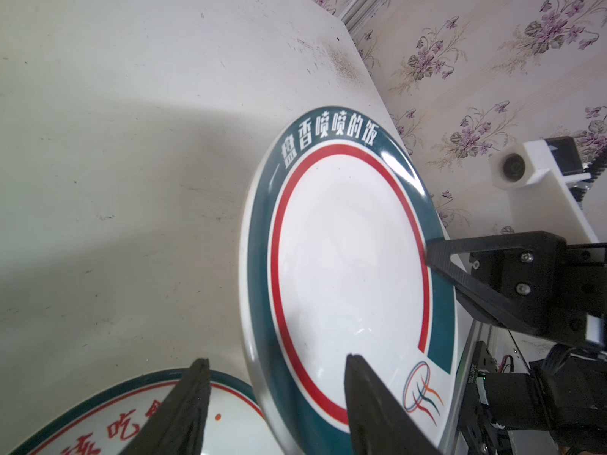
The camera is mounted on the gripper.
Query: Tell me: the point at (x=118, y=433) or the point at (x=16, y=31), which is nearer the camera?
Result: the point at (x=118, y=433)
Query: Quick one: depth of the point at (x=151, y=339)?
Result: 142 mm
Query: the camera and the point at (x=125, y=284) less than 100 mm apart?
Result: no
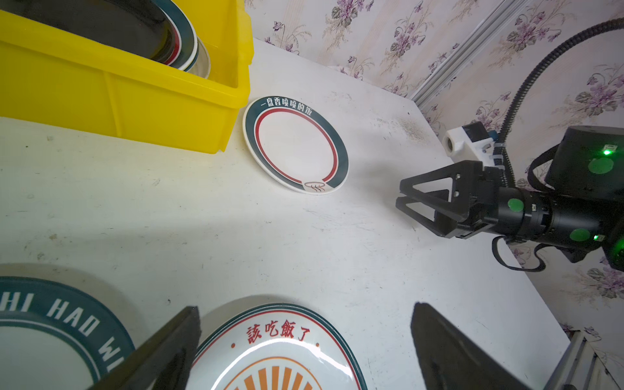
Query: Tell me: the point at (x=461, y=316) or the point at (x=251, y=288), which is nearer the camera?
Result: the point at (x=251, y=288)
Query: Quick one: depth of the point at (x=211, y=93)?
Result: 192 mm
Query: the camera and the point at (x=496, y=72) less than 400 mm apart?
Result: no
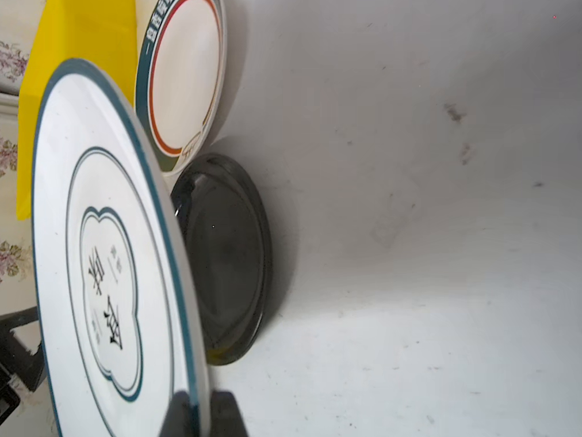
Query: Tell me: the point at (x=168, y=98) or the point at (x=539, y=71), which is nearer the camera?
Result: the point at (x=539, y=71)
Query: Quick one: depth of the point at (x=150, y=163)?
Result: 92 mm
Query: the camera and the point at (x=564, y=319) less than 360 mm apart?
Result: yes
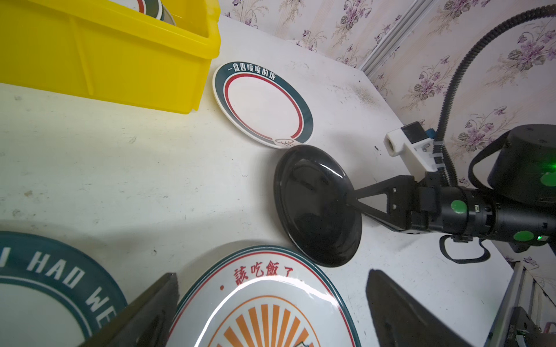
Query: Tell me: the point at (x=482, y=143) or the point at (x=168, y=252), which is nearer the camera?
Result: the point at (x=168, y=252)
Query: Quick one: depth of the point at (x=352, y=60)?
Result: 758 mm
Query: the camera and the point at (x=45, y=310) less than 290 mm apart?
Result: yes
